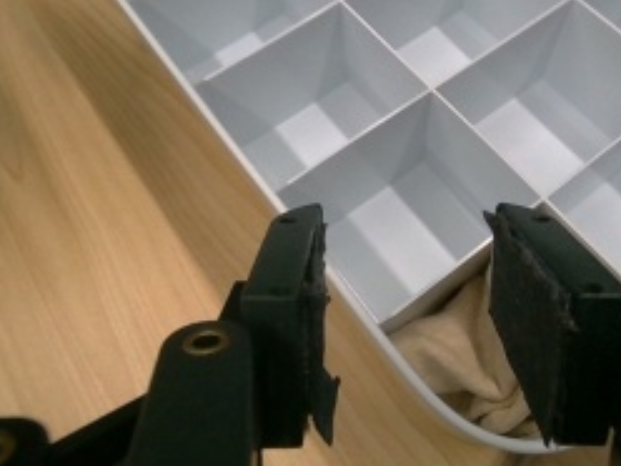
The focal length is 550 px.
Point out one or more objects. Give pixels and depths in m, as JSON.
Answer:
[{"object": "crumpled cream cloth", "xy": [459, 349], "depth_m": 0.198}]

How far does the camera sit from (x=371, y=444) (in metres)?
0.219

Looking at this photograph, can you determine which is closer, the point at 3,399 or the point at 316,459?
the point at 316,459

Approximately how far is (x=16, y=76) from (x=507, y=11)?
27.1 centimetres

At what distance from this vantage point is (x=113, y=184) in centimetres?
28.2

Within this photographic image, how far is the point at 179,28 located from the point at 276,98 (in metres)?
0.063

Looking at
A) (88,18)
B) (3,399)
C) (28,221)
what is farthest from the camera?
(88,18)

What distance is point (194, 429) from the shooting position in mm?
56

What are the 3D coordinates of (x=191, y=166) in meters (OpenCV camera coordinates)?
(-0.059, -0.034, 0.280)

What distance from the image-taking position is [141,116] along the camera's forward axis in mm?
296

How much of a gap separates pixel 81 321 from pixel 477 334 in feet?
0.570

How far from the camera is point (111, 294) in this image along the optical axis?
0.259 metres

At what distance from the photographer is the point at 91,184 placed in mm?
284

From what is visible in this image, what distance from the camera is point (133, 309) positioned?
255 mm

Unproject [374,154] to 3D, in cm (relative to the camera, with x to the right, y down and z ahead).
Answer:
(2.7, -3.3, 22.4)

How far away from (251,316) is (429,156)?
0.193 meters

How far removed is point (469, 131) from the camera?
8.03 inches

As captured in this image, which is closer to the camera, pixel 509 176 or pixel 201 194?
pixel 509 176
